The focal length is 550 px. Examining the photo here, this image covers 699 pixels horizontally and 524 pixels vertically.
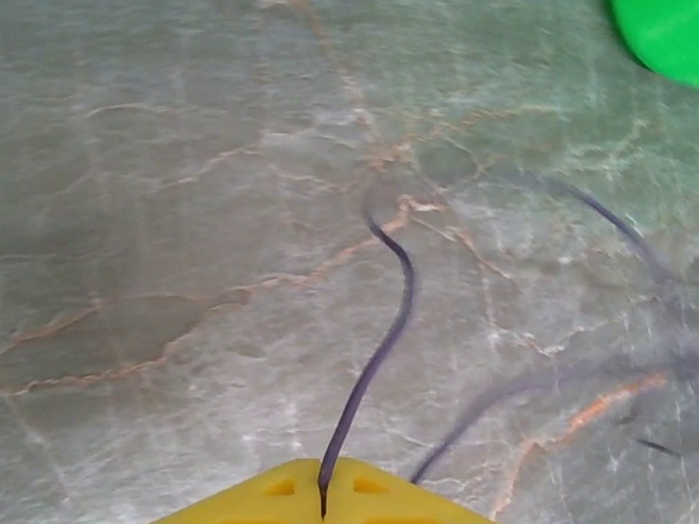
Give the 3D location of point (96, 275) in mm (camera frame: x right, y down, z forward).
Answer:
(-59, 3, 124)

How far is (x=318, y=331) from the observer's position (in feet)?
0.493

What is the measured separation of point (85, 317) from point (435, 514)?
91 mm

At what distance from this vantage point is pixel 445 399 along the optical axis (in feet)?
0.558

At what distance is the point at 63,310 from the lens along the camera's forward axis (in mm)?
120

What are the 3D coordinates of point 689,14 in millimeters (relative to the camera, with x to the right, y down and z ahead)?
(102, -74, 173)

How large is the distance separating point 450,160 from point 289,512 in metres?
0.124

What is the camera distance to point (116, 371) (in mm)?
126

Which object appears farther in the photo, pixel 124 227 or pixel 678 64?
pixel 678 64

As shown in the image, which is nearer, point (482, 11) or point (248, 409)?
point (248, 409)

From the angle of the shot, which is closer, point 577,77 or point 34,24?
point 34,24

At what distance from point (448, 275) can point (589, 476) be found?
0.099 meters

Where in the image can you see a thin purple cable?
(393, 337)

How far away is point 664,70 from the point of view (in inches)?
7.81

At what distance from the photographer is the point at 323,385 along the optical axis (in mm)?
151

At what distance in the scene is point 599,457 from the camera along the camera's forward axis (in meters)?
0.203

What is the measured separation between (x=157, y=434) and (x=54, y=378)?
0.028 meters

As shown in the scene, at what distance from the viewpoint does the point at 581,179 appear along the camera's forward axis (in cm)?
19.6
